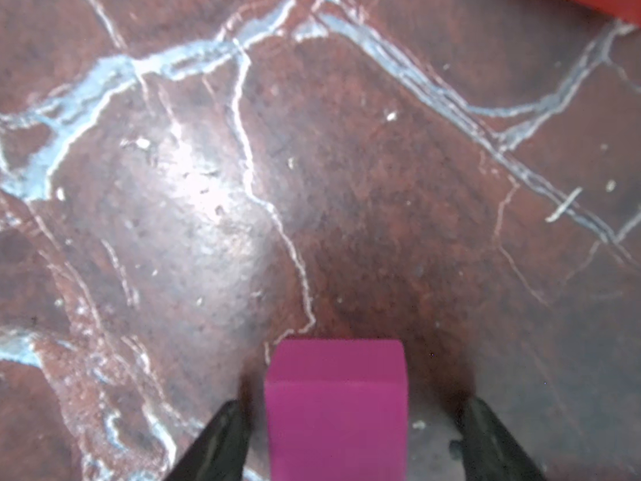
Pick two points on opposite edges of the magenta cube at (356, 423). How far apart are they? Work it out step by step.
Physical size: about 2.9 cm
Opposite edges: (267, 423), (407, 423)
Size in the image = 407 - 267 = 140 px
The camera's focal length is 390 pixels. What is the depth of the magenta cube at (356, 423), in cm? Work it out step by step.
Distance = focal length * physical size / size in the image = 390 * 2.9 / 140 = 8.1 cm
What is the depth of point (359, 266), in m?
0.089
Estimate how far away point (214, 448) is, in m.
0.078
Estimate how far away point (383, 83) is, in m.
0.080
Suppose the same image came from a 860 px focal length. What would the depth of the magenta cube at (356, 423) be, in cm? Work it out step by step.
Distance = focal length * physical size / size in the image = 860 * 2.9 / 140 = 17.8 cm
